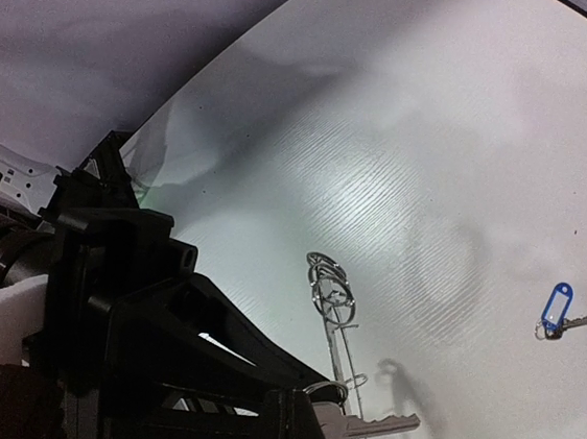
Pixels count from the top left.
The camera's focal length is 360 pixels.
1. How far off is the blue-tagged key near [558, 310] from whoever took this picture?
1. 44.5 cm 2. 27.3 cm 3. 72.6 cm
2. 27.3 cm
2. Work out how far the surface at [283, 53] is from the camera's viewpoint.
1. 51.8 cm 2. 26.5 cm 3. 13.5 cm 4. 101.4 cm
1. 51.8 cm
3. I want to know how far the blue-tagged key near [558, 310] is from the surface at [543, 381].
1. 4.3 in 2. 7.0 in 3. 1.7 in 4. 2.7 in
4. 2.7 in
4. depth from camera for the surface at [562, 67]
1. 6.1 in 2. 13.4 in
2. 13.4 in
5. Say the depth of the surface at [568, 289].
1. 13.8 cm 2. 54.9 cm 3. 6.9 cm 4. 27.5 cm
4. 27.5 cm
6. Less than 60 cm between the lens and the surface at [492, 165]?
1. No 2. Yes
2. Yes
